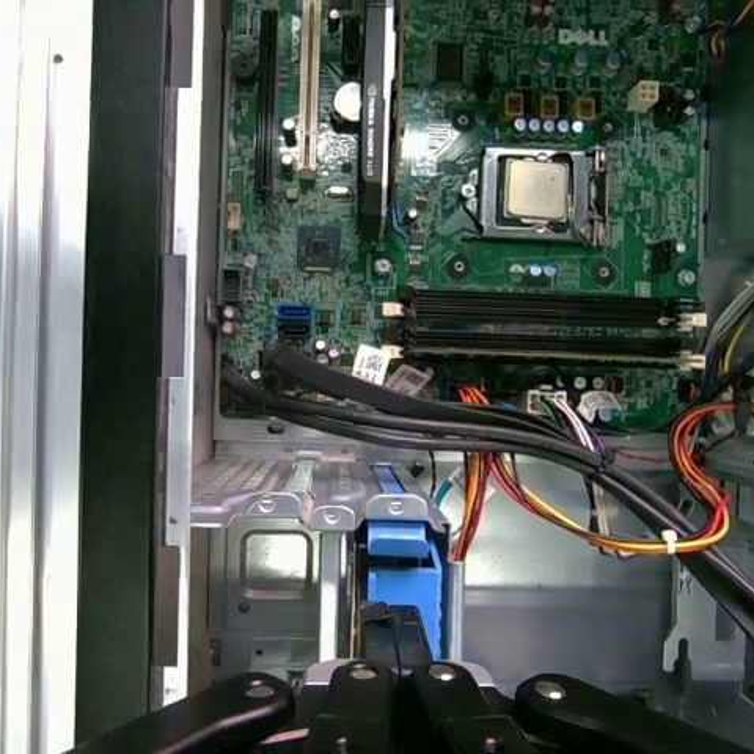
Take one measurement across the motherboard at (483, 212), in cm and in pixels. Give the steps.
True size: about 24.5 cm
Edges: (224, 211), (701, 214)
Size in the image = sqrt((701 - 224)^2 + (214 - 211)^2) = 477 px
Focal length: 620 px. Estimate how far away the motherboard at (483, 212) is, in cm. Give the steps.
Depth = focal length * true size / size in the image = 620 * 24.5 / 477 = 31.8 cm
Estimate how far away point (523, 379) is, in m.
0.30
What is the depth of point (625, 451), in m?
0.32
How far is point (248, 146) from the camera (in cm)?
31.2
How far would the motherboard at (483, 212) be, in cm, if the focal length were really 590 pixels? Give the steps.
Depth = focal length * true size / size in the image = 590 * 24.5 / 477 = 30.3 cm
